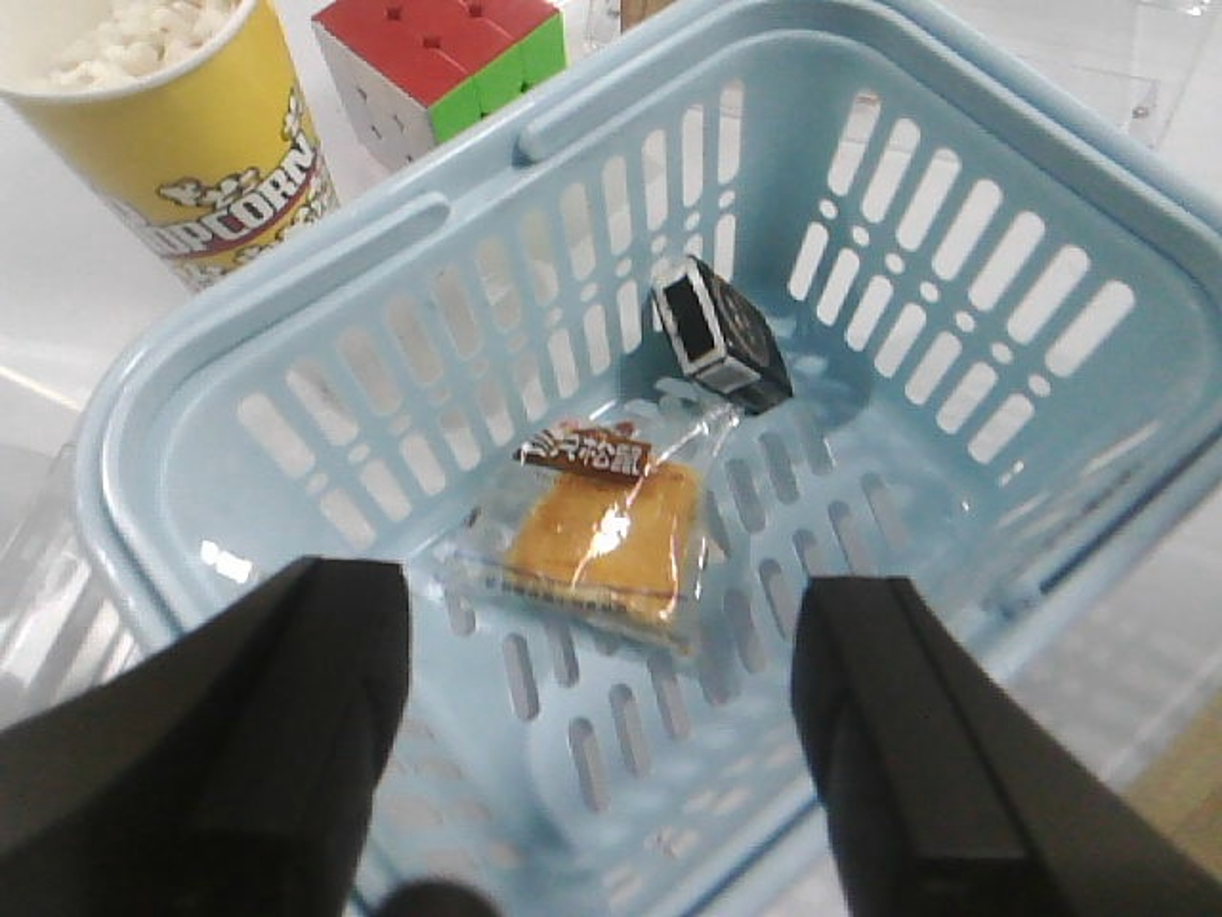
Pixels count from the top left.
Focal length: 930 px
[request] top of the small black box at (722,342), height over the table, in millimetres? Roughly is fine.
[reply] About 81 mm
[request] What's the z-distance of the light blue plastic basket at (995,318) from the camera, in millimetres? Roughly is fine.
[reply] About 361 mm
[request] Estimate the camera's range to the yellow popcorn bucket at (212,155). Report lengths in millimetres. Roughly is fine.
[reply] About 380 mm
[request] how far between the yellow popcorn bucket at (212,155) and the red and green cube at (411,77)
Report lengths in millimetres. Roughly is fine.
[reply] About 107 mm
